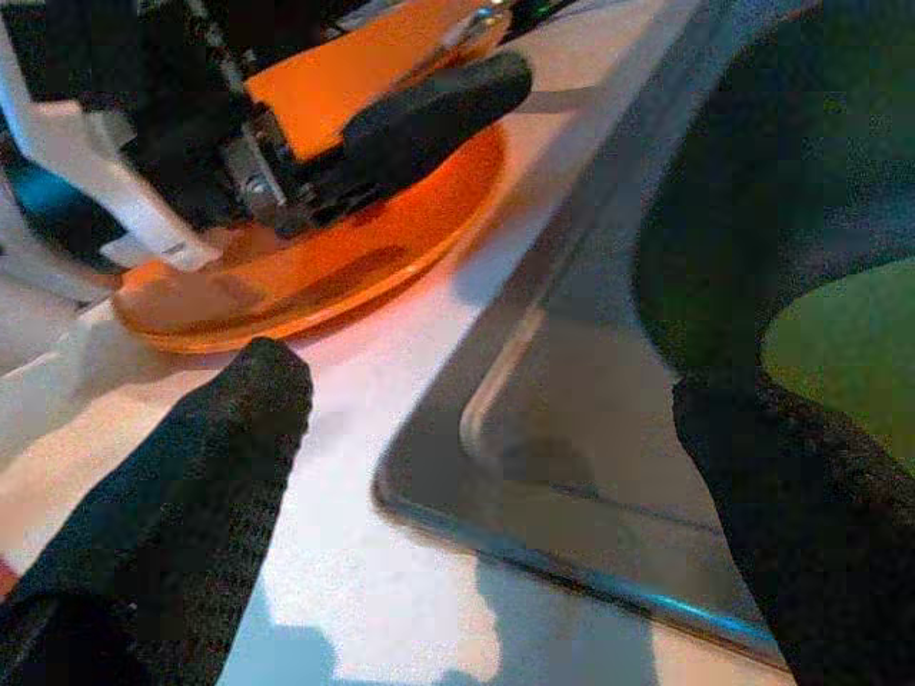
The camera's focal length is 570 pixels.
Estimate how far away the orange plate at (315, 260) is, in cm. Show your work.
True span ≈ 17.3 cm
Endpoints: (135, 332), (492, 191)
Span in pixels = √((492 − 135)² + (332 − 191)²) = 384 px
Depth = focal length × true span / span in pixels = 570 × 17.3 / 384 = 25.7 cm
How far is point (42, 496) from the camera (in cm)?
22.8
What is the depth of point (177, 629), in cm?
6.0
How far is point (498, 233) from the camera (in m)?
0.246
